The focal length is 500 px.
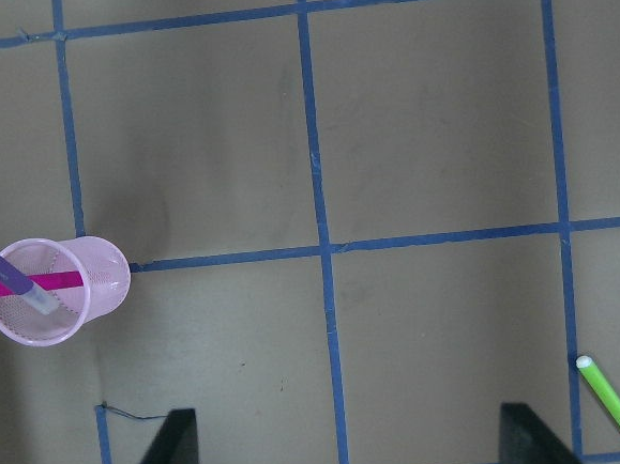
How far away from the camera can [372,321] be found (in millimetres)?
498

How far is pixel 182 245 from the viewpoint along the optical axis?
500 millimetres

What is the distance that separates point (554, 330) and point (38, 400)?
1.738 ft

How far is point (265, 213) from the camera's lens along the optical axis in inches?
19.52

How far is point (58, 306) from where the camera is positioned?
48.7 cm

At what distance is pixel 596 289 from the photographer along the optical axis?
49.0 centimetres

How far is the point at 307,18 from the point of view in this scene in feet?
1.594

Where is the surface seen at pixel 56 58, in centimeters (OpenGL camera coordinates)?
(-25.2, 17.3, -49.5)

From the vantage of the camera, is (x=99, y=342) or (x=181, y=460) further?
(x=99, y=342)

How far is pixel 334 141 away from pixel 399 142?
0.064 m

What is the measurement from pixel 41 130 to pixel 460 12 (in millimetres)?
429

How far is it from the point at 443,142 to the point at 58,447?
502mm

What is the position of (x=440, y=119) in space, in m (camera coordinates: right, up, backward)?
(0.127, 0.110, -0.487)

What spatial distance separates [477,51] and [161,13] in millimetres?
310

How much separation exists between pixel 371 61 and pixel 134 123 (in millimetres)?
241

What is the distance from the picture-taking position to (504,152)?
0.486 meters

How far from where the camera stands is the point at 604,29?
0.478 meters

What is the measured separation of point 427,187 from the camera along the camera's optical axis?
490 millimetres

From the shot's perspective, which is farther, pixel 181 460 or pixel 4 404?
pixel 4 404

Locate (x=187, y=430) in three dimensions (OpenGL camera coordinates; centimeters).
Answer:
(-3.3, -5.4, -13.4)

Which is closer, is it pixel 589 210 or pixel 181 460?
pixel 181 460
